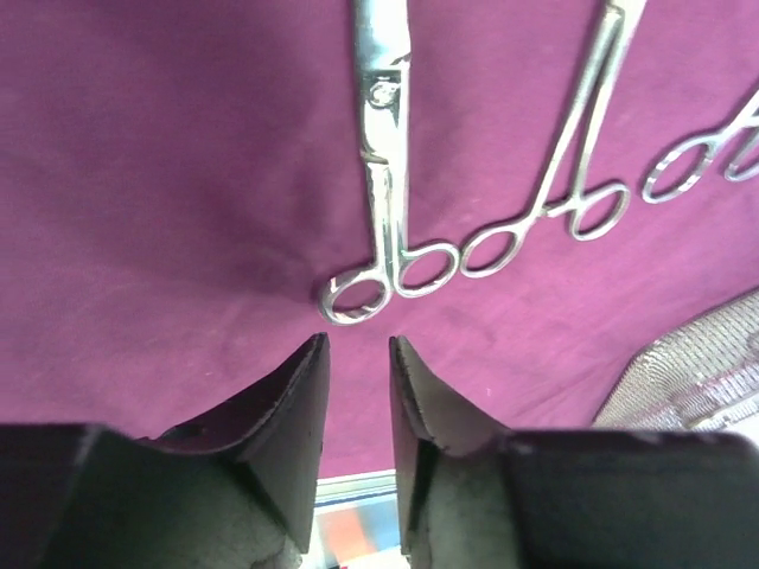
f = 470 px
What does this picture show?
A gripper's dark fingers are over a purple-pink surface holding several metal scissor-like tools.
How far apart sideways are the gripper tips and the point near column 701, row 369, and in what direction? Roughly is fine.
Right: 243 mm
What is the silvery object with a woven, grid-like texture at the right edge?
A piece of metal mesh, perhaps a basket
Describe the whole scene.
Shiny metal instruments with scissor-style finger loops lie on a purple-pink surface, some of them cut off by the edge of the picture. Two dark gripper fingers reach in from the bottom. Part of a metallic mesh object shows at the right, and something with orange and blue patches is visible between the fingers at the bottom.
